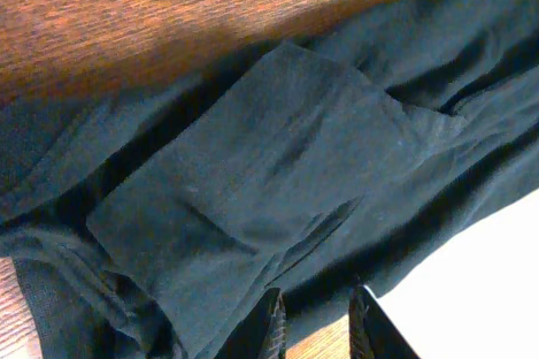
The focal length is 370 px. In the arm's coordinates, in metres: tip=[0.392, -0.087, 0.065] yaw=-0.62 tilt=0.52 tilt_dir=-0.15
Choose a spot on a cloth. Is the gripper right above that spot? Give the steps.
Cloth: pixel (287, 174)
Where the gripper would land: (239, 217)
Gap right in the picture ≈ 0.021 m
Gap up in the picture ≈ 0.017 m
Picture right, in the arm's axes = (cos(yaw), sin(yaw)) = (cos(-0.62), sin(-0.62)) = (0.814, -0.581)
Picture up, in the arm's axes = (-sin(yaw), cos(yaw)) = (0.581, 0.814)
Move = gap right × picture right + gap up × picture up = 0.021 × (0.814, -0.581) + 0.017 × (0.581, 0.814) = (0.027, 0.002) m
Goal = tip + move = (0.392, -0.087) + (0.027, 0.002) = (0.419, -0.085) m
Distance to move = √(0.027² + 0.002²) = 0.027 m
Lined up (within 0.02 m)? 0.027 ≥ 0.02, so no
